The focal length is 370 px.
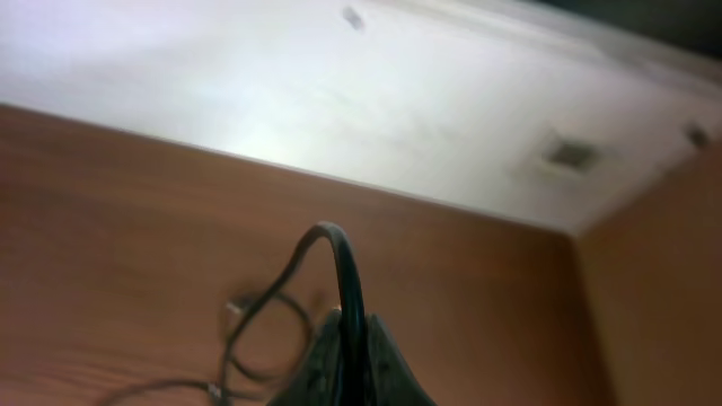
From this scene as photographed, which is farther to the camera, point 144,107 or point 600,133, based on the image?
point 144,107

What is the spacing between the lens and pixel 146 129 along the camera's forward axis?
26.64 inches

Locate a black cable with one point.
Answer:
(337, 254)

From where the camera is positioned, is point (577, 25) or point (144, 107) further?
point (144, 107)

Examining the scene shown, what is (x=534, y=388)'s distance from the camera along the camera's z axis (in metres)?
0.595

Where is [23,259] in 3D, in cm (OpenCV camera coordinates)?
(-48.7, 8.5, 52.8)

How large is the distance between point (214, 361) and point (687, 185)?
797 millimetres

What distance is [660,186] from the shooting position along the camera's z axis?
0.647 metres

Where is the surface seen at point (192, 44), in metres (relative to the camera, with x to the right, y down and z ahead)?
(-0.240, -0.227, 0.526)

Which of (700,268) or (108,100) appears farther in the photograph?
(108,100)

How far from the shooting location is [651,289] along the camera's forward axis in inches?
24.46

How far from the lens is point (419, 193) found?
2.441ft

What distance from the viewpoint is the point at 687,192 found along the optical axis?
0.602 m

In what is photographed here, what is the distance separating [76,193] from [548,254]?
89.4 cm

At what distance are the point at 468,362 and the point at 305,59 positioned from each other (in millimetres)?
539

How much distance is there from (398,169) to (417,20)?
28.4 cm

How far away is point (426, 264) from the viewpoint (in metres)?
0.682

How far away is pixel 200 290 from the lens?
0.562 metres
